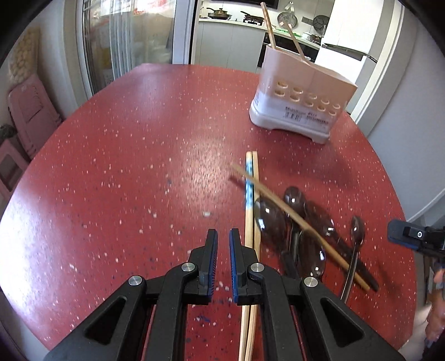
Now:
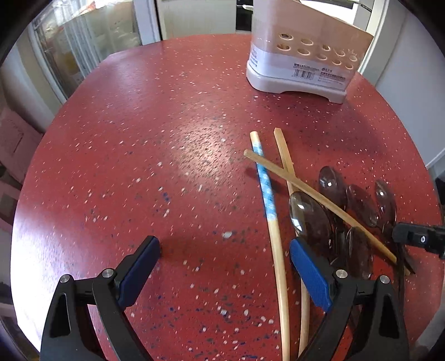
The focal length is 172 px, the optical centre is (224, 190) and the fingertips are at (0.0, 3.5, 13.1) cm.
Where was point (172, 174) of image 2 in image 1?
[177, 168]
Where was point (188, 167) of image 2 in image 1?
[190, 166]
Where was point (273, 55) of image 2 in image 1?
[270, 98]
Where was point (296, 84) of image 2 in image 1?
[285, 124]
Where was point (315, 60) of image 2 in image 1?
[303, 105]
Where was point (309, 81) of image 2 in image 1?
[296, 122]
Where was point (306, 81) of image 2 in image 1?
[294, 122]
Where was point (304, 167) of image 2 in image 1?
[274, 183]
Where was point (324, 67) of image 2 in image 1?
[310, 111]
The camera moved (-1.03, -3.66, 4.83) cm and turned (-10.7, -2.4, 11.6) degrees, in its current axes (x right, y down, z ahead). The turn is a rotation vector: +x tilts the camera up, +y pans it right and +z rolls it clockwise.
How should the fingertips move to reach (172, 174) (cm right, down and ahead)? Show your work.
Match in image 1: (177, 168)
Lens distortion: small
Corrected for the turn = (177, 168) rotated by (10.7, 2.4, -11.6) degrees = (176, 144)
Shift in y = 144 - 174 = -30 px
Pixels from centre = 144 - 190 = -46 px
Depth = (focal length · move down - pixels from centre · move ahead) / shift = (172 · (-3.66) - (-46) · 4.83) / (-30) = (-629.52 - (-222.18)) / (-30) = -407.34 / (-30) = 13.6 cm
Right of the camera ≈ -4.3 cm
Down from the camera ≈ -1.3 cm
From the fingertips = (right, down, depth) - fingertips = (-4.3, -1.3, 13.6) - (0.0, 3.5, 13.1) = (-4.3, -4.8, 0.5) cm
Between the fingers? no
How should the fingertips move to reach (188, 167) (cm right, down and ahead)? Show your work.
Match in image 1: (190, 166)
Lens distortion: small
Corrected for the turn = (190, 166) rotated by (10.7, 2.4, -11.6) degrees = (189, 140)
Shift in y = 140 - 167 = -27 px
Pixels from centre = 140 - 190 = -50 px
Depth = (focal length · move down - pixels from centre · move ahead) / shift = (172 · (-3.66) - (-50) · 4.83) / (-27) = (-629.52 - (-241.5)) / (-27) = -388.02 / (-27) = 14.4 cm
Right of the camera = (x - centre x) · depth / focal length = (188 - 224) · 14.4 / 172 = -3.0 cm
Down from the camera = (y - centre y) · depth / focal length = (167 - 190) · 14.4 / 172 = -1.9 cm
From the fingertips = (right, down, depth) - fingertips = (-3.0, -1.9, 14.4) - (0.0, 3.5, 13.1) = (-3.0, -5.4, 1.3) cm
Between the fingers? no
